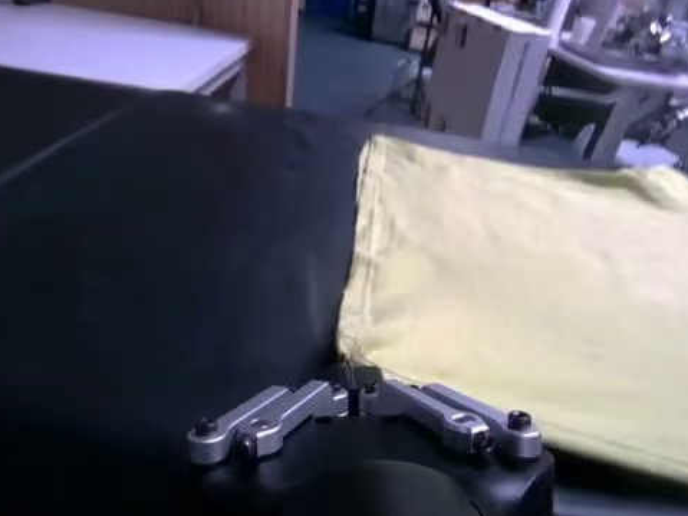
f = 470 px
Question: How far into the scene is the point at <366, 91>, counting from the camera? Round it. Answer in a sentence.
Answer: In camera coordinates, the point at <366, 91> has a depth of 390 cm.

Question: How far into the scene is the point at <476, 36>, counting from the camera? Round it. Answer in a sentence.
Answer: In camera coordinates, the point at <476, 36> has a depth of 139 cm.

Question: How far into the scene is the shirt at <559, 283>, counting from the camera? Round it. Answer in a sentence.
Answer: In camera coordinates, the shirt at <559, 283> has a depth of 41 cm.

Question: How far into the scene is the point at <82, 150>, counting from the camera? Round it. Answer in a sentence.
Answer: In camera coordinates, the point at <82, 150> has a depth of 50 cm.

